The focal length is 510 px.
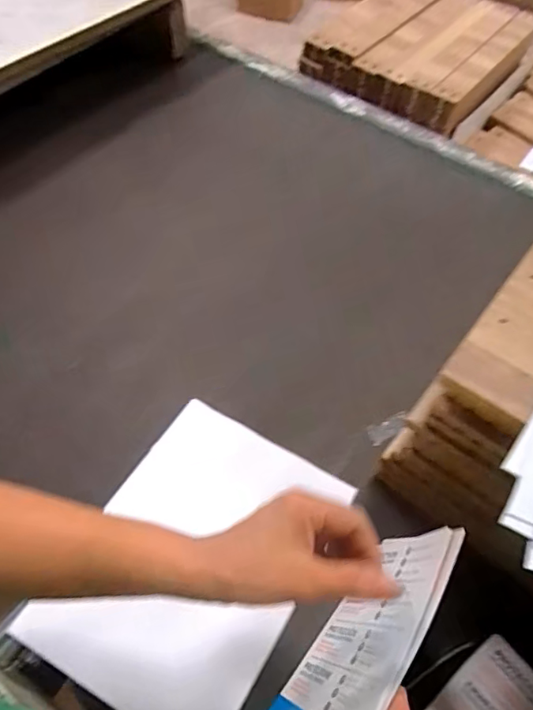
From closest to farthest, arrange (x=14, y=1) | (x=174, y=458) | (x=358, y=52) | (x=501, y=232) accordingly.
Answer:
(x=174, y=458), (x=501, y=232), (x=14, y=1), (x=358, y=52)

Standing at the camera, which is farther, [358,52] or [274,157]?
[358,52]

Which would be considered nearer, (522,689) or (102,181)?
(522,689)

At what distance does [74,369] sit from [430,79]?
1321 millimetres

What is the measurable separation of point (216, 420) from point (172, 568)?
28.9 cm

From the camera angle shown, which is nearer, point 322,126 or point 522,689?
point 522,689

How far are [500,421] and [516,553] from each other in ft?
0.533

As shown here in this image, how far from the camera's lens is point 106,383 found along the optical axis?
0.607 meters

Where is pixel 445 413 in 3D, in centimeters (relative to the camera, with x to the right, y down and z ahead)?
(14.6, 5.0, 40.9)

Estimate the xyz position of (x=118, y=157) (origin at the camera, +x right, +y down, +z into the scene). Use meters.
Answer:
(-0.223, -0.292, 0.823)

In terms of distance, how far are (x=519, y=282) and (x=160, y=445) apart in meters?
0.385

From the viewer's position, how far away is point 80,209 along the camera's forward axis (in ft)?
2.643

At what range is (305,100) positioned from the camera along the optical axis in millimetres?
1010

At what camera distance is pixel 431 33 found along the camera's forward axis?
162.6cm

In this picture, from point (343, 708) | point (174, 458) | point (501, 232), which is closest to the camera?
point (343, 708)

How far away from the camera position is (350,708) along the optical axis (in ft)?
1.042

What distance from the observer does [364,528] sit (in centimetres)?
30.7

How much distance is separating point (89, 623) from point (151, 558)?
0.210m

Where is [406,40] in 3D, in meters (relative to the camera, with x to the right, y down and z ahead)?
(0.400, -0.882, 1.556)

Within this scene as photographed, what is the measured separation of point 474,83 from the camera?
1468mm

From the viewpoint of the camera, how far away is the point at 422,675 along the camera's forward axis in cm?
42.9

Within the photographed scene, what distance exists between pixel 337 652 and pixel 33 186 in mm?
748

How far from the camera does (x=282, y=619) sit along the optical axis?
1.456 ft
